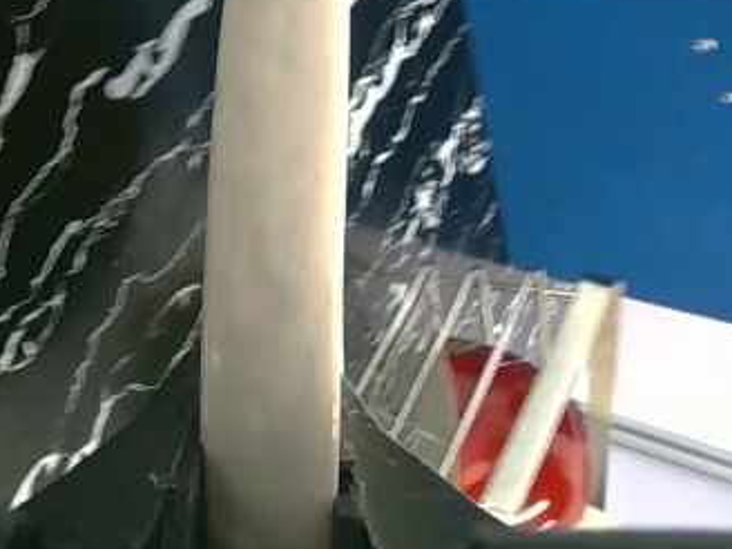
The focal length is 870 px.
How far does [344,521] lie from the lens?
0.086 meters

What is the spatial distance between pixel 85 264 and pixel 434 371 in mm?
184

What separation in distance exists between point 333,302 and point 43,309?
0.554 feet

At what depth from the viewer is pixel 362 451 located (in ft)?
0.327

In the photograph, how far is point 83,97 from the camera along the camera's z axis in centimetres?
23.2

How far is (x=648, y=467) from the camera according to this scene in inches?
42.89

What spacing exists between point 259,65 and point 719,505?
1.081 meters

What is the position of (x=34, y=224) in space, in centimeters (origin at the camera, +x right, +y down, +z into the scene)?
(-9.0, -1.4, 22.8)

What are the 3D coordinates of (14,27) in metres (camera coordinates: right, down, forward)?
(-0.086, -0.061, 0.205)

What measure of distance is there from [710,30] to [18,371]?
1.093 feet

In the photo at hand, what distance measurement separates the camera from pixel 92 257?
0.824 feet

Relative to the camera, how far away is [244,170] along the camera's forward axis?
94 millimetres

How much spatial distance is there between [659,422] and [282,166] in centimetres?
108.1

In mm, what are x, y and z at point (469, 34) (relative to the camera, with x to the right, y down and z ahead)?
(54, -128, 468)

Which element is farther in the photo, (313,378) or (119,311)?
(119,311)

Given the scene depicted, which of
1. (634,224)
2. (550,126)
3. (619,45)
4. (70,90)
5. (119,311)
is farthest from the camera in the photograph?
(634,224)

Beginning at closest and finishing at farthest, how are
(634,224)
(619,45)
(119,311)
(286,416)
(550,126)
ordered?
(286,416) < (119,311) < (619,45) < (550,126) < (634,224)

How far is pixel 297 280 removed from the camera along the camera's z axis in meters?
0.092

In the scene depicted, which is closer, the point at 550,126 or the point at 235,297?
the point at 235,297

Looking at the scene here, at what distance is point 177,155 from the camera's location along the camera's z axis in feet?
0.902

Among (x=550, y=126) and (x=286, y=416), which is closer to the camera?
(x=286, y=416)

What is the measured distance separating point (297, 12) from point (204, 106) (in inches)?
7.51

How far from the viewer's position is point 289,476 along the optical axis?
9.0 cm
